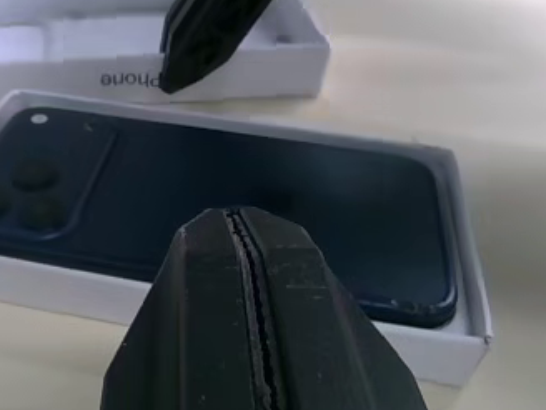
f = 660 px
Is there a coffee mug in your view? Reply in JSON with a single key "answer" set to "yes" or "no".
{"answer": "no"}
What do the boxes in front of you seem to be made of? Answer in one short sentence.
They seem to be made of cardboard.
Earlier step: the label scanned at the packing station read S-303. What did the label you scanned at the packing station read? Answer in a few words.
It read S-303.
Next, the distance between the spot at pixel x=59, y=117 and the shallow white box at pixel x=37, y=274. I need it in inches. A rough figure will do.
3 inches
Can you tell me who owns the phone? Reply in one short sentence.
I can't tell who owns the phone from this photo.
